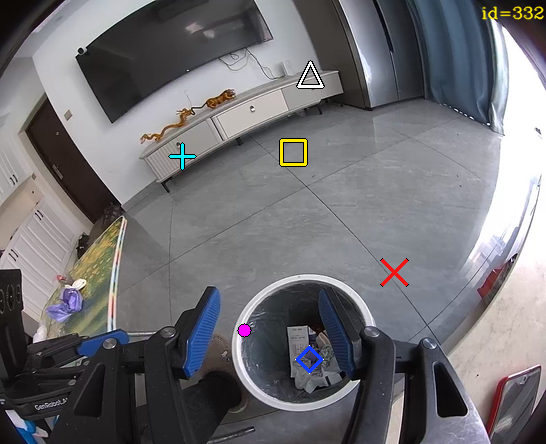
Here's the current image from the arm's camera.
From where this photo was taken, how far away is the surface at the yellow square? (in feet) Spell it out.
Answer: four feet
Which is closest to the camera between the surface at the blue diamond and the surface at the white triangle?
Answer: the surface at the blue diamond
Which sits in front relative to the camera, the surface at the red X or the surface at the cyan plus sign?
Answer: the surface at the red X
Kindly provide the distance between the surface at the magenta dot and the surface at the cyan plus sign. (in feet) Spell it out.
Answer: five feet
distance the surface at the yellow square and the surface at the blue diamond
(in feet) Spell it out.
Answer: four feet
